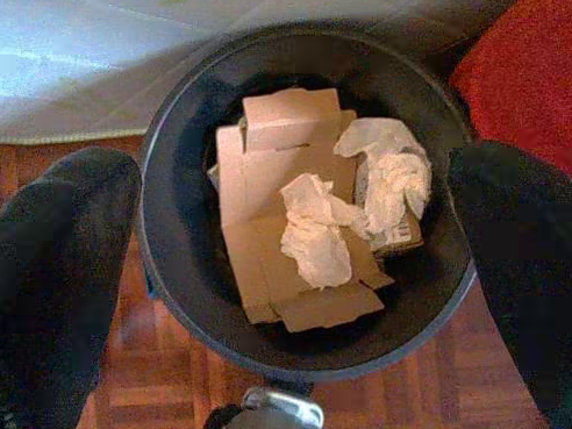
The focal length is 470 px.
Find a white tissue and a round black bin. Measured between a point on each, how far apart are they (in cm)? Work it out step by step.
White tissue: at (400, 169), depth ≈ 47.3 cm
Round black bin: at (379, 84), depth ≈ 45.0 cm
Gap across the image ≈ 8.4 cm
Depth gap = 47.3 − 45.0 = 2.3 cm
Straight-line distance = √(gap across the image² + depth gap²) = √(8.4² + 2.3²) = 8.7 cm
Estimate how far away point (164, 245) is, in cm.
42.6
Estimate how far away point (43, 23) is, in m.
0.353
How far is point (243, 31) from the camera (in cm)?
40.3
